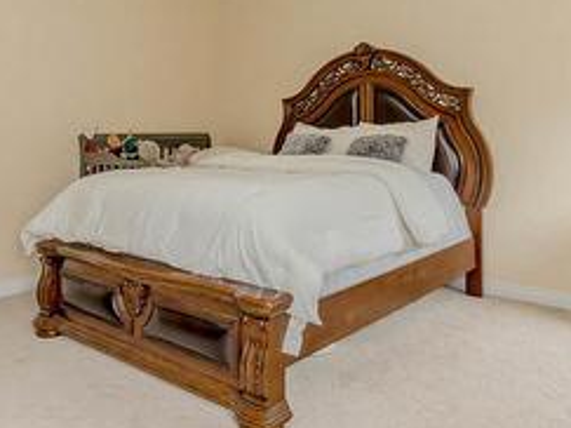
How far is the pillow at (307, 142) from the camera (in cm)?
411.3
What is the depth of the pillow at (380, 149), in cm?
372.5
